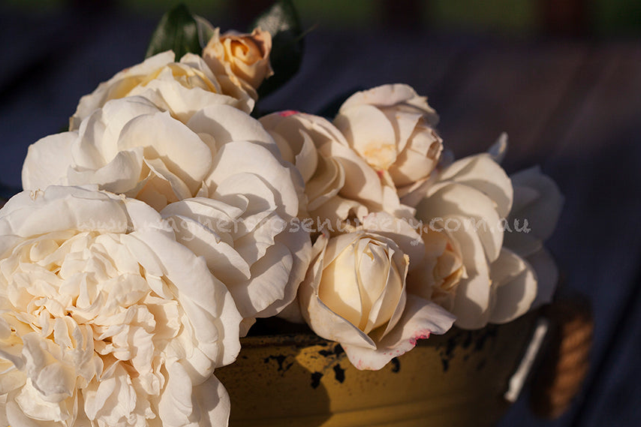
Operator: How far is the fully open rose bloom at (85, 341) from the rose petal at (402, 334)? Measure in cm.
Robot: about 9.7 centimetres
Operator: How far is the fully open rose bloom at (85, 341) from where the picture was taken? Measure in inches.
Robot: about 12.1 inches
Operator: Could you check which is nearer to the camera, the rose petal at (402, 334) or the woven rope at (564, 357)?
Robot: the rose petal
